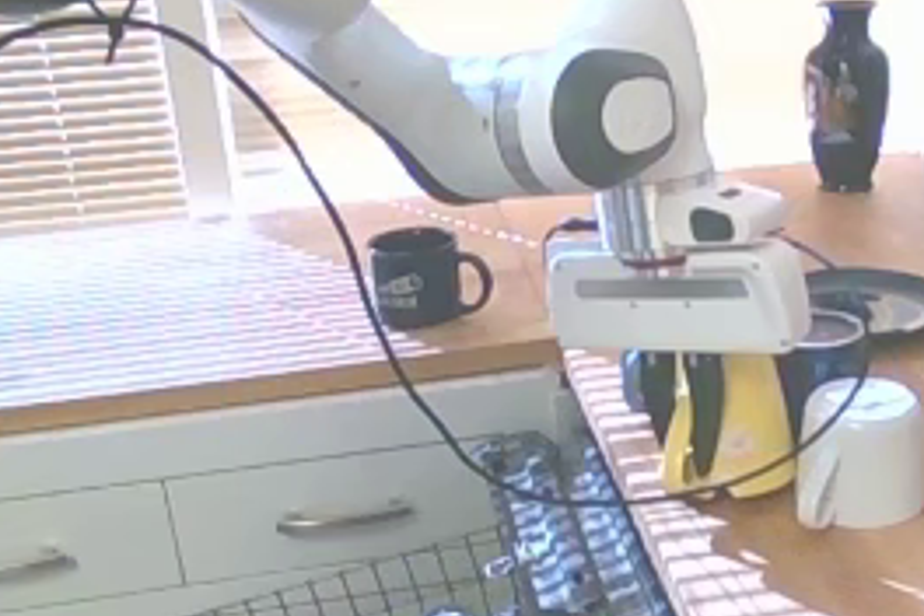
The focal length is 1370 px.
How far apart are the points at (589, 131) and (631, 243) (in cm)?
12.3
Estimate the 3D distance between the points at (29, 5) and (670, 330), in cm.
52.4
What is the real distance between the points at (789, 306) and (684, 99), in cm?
15.5
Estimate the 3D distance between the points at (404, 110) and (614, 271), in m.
0.20
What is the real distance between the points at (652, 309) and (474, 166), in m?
0.17
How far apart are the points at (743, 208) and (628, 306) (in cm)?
12.5
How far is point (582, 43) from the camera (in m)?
0.85
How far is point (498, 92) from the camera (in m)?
0.85
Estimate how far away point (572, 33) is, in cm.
86.2
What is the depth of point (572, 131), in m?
0.83
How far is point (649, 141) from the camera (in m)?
0.86
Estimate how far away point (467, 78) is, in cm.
87.5
